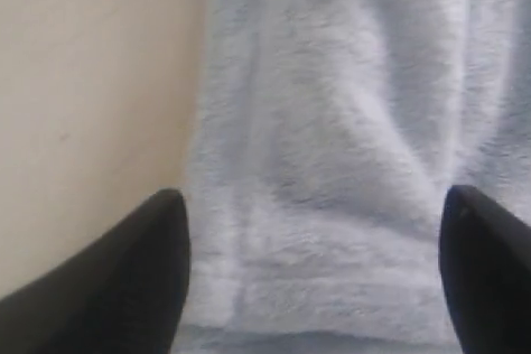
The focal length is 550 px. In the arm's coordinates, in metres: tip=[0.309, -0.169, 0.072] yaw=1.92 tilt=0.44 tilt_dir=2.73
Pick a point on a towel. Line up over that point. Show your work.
Towel: at (350, 86)
Spot straight below the gripper: (256, 191)
Gap right in the picture ~ 0.029 m
Gap up in the picture ~ 0.035 m
Picture right, in the arm's axes = (cos(yaw), sin(yaw)) = (cos(1.92), sin(1.92)) = (-0.342, 0.940)
Picture up, in the arm's axes = (-sin(yaw), cos(yaw)) = (-0.940, -0.342)
Move = gap right * picture right + gap up * picture up = 0.029 * (-0.342, 0.940) + 0.035 * (-0.940, -0.342) = (-0.043, 0.015) m
New position = tip + move = (0.309, -0.169) + (-0.043, 0.015) = (0.266, -0.154) m
Length of the move = sqrt((-0.043)**2 + 0.015**2) = 0.046 m
Lined up before the move (within 0.02 m)? 0.046 >= 0.02, so no
